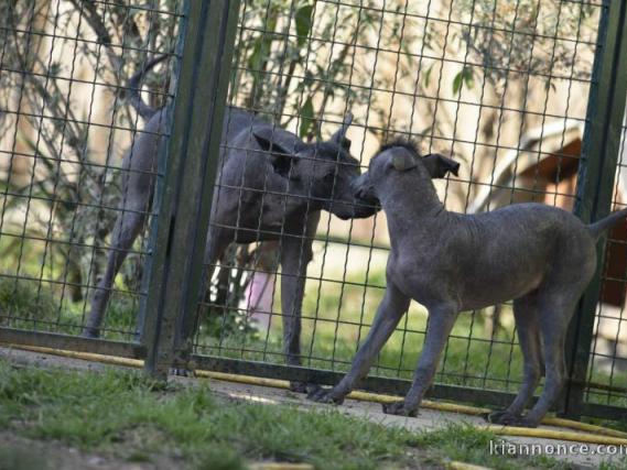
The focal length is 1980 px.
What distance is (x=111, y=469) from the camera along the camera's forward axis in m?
6.83

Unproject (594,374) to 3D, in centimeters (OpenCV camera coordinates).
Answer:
(212, 106, 1491)

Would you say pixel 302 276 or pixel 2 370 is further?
pixel 302 276

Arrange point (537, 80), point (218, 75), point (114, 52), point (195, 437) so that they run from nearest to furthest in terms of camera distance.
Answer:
point (195, 437) → point (218, 75) → point (114, 52) → point (537, 80)

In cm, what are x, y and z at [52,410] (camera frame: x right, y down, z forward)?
(-104, 70, 789)

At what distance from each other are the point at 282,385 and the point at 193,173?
1.56 meters

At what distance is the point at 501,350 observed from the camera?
17.9m

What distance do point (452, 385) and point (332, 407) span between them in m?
1.51

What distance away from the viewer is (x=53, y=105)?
15.3 m

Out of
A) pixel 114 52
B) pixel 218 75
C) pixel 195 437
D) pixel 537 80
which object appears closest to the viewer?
pixel 195 437

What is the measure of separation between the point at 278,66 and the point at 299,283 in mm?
4925

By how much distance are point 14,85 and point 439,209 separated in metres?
7.43

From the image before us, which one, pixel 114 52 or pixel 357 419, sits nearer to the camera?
pixel 357 419

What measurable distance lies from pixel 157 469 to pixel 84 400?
1.29 m

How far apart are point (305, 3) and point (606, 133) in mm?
4214

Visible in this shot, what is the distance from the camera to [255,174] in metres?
11.6

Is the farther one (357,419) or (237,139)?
(237,139)

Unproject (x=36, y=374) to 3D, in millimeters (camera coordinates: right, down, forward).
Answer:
(-1210, 612, 8629)

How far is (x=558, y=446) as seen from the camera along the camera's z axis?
937cm

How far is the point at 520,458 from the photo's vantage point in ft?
28.2

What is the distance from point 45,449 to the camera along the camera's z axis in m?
7.04

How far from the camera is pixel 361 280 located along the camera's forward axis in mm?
25193

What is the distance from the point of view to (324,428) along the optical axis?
8.17m
